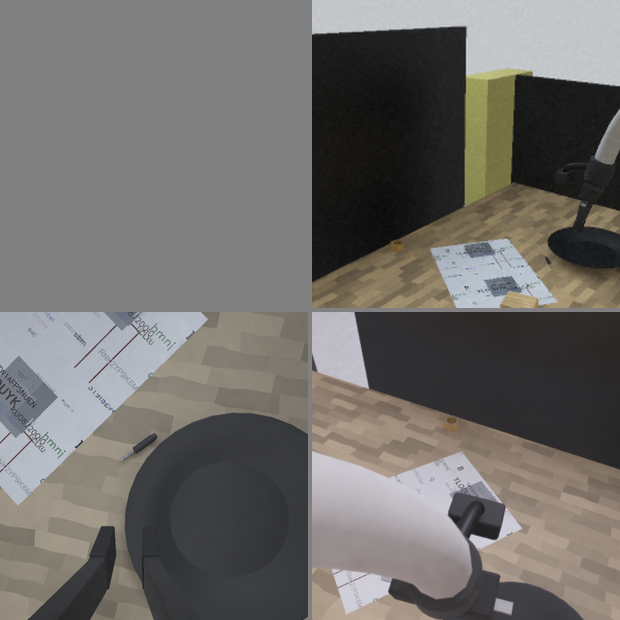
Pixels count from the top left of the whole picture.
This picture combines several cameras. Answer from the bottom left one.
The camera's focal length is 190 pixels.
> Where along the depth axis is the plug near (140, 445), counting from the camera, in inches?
Around 7.8 inches.
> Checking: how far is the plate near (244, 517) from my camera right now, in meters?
Around 0.204 meters.
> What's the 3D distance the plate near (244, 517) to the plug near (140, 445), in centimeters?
Around 13.4 centimeters.
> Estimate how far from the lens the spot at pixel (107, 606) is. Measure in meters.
Around 0.210 meters.
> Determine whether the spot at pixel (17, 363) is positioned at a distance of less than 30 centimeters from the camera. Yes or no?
Yes.
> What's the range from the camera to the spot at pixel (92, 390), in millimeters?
Around 205 millimeters.
